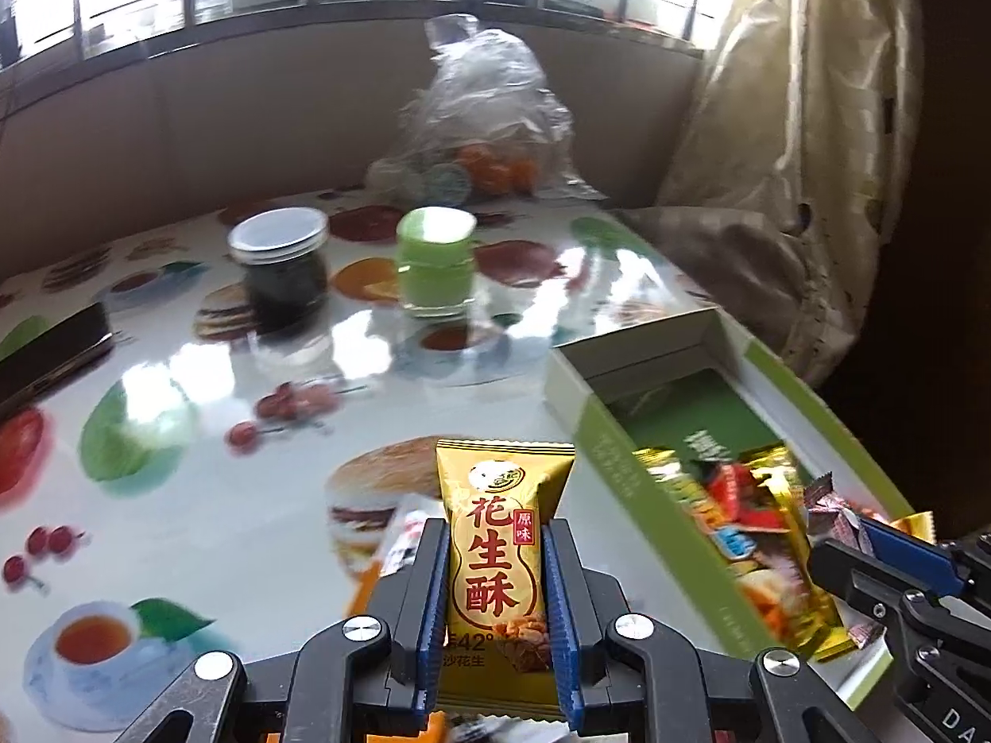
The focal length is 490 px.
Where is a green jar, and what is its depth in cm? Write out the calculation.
Location: (435, 237)
Edge pixels: (396, 262), (474, 262)
Apparent size = 474 - 396 = 78 px
Actual size: about 5.2 cm
Distance = focal length * actual size / apparent size = 490 * 5.2 / 78 = 32.7 cm
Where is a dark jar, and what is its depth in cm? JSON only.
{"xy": [276, 248], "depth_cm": 28.6}
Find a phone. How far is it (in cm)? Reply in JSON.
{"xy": [77, 341], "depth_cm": 27.5}
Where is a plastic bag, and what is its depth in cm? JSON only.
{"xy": [487, 129], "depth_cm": 41.8}
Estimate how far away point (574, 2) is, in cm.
49.3
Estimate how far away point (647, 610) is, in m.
0.204
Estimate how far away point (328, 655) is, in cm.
6.9
